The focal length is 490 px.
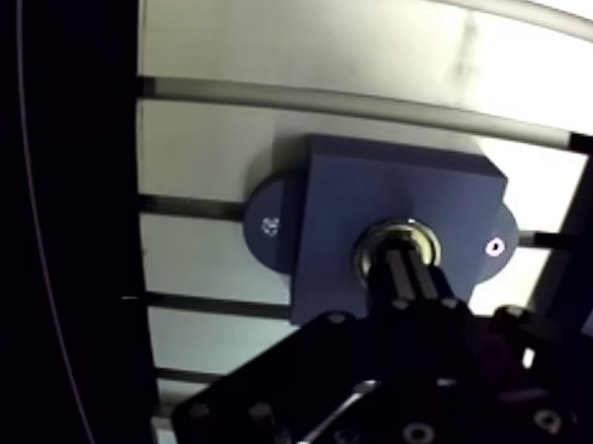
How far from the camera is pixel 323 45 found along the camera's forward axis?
17.1 centimetres

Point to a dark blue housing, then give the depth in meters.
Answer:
(334, 214), 0.177 meters

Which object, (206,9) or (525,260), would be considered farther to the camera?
(525,260)

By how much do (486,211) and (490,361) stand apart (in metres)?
0.088

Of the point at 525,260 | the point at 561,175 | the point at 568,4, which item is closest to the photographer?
the point at 568,4

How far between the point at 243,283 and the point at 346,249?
0.193ft

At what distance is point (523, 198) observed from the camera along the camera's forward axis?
20.1 centimetres

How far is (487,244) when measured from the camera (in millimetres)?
183

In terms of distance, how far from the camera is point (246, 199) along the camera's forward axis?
0.200 metres

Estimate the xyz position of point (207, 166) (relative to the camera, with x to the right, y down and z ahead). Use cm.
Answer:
(-3.5, -2.2, 19.3)

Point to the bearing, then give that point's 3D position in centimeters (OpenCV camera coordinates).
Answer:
(398,240), at (3.7, 0.7, 17.7)

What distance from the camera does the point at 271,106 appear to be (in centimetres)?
18.5

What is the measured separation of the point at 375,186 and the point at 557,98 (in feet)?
0.294

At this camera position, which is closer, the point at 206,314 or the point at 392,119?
the point at 392,119

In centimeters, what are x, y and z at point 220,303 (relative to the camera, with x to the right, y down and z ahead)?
(-3.6, 3.9, 23.0)

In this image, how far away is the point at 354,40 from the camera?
17.0 cm

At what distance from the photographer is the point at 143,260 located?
0.699 ft

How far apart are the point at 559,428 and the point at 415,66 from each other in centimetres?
13.9

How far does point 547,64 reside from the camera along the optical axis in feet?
0.565
